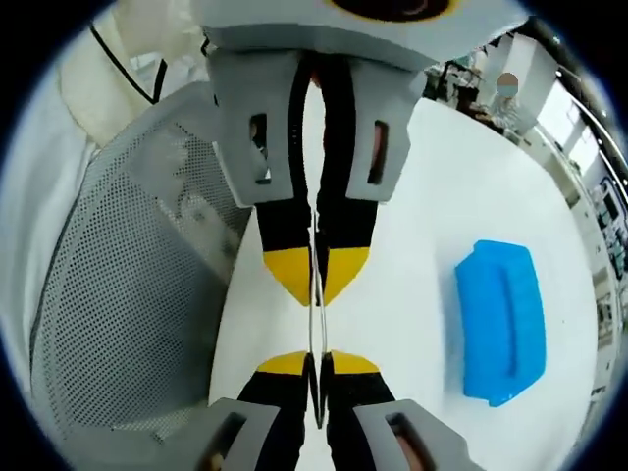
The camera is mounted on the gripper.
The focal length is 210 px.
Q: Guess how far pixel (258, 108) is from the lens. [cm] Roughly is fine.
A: ~6 centimetres.
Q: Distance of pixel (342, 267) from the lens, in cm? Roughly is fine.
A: ~11 centimetres.
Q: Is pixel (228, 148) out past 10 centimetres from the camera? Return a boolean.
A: False
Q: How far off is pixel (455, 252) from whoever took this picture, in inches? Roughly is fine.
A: ~8 inches.
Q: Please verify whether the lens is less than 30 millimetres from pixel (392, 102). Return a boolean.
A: False
